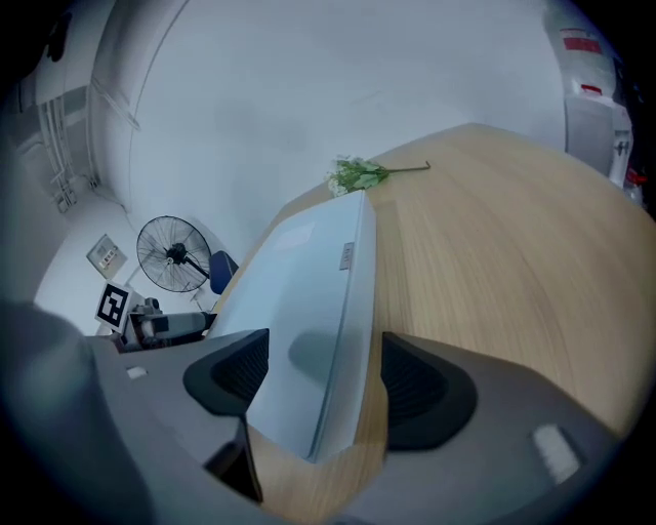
[INFO] depth excess of pixel column 387, row 191 over pixel column 435, row 325: 8.9 inches
[INFO] deeper object, pixel column 275, row 331 vs pixel column 376, row 170: pixel column 376, row 170
[INFO] pixel column 353, row 143 distance to camera: 23.3 inches
[INFO] range to pixel column 217, row 229: 46.7 inches
